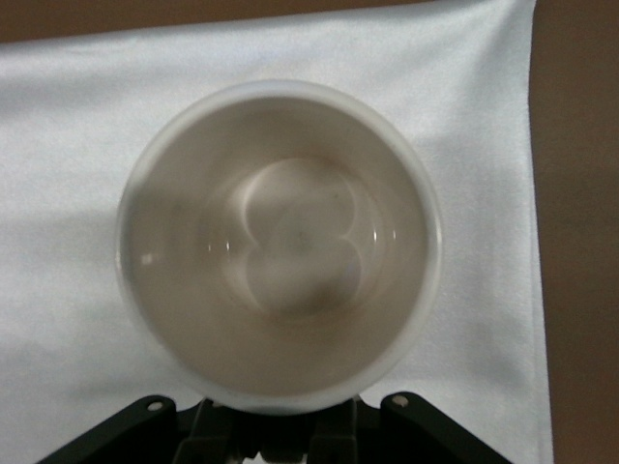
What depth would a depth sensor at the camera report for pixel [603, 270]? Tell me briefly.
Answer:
Depth: 0.201 m.
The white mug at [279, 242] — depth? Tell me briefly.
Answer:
Around 0.194 m.
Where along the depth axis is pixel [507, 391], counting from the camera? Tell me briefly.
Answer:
0.197 m, roughly.
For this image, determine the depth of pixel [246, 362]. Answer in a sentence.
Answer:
I'd say 0.133 m.
